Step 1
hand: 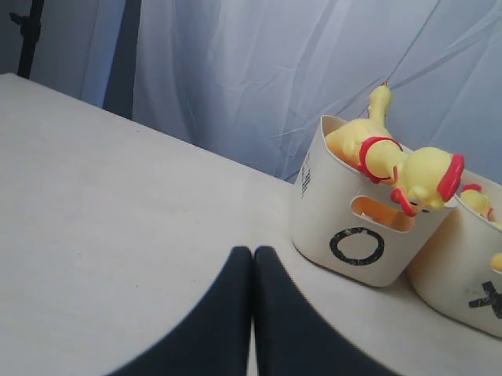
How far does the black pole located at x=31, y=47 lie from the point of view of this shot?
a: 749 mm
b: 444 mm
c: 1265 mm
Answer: a
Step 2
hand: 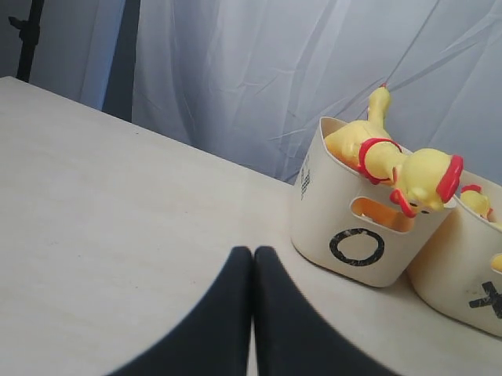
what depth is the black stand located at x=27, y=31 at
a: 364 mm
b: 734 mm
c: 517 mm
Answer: b
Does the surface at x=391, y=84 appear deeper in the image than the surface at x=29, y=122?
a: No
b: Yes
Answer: b
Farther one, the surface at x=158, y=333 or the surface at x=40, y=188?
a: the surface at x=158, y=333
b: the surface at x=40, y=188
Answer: b
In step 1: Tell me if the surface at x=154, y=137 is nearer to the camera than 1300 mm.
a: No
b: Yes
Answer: b
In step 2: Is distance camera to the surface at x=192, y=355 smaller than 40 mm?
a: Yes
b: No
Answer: b
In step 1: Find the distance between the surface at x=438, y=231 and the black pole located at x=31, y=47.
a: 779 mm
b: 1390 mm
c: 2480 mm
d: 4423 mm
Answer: a
